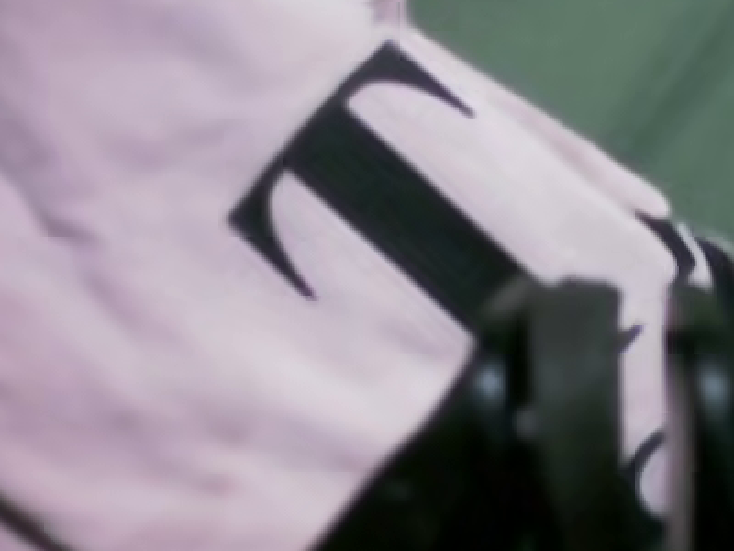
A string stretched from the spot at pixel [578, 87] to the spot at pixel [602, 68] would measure 0.7 centimeters.
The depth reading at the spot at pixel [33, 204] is 21.9 centimeters.
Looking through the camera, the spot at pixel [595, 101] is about 24.3 centimeters away.
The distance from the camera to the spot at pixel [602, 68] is 24.4 centimeters.
